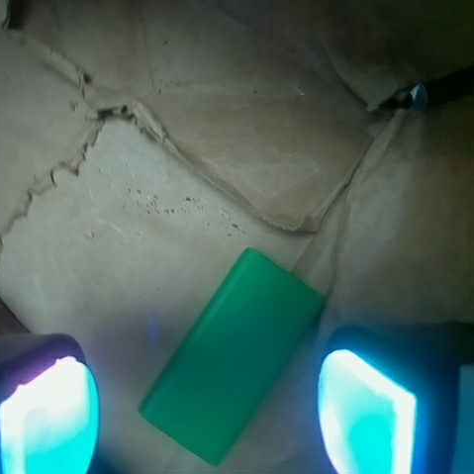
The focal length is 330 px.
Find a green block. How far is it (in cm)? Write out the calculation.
Position in the image: (241, 341)
Edge pixels: (176, 440), (288, 273)
Size in pixels = √((288 − 176)² + (440 − 273)²) = 201 px
True size ≈ 6.4 cm
Distance from the camera = focal length × true size ÷ size in pixels = 330 × 6.4 ÷ 201 = 10.5 cm
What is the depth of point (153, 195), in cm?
11.5
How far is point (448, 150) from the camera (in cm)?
11.1
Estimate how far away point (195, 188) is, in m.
0.12
